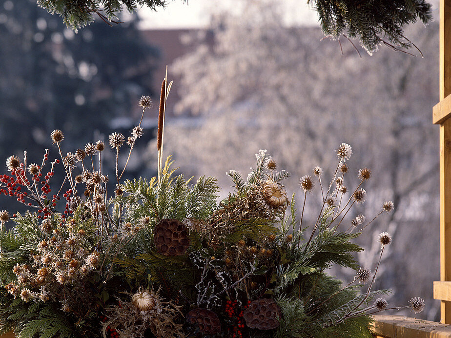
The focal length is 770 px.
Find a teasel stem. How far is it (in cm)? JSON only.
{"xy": [323, 205], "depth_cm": 167.4}
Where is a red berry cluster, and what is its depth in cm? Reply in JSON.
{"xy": [238, 316], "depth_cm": 164.5}
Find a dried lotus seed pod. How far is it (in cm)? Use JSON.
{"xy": [262, 314], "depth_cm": 159.7}
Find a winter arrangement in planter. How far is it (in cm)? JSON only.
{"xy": [173, 280], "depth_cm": 168.8}
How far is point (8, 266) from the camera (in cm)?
169.1
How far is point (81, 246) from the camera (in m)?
1.62
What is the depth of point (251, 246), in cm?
167.9
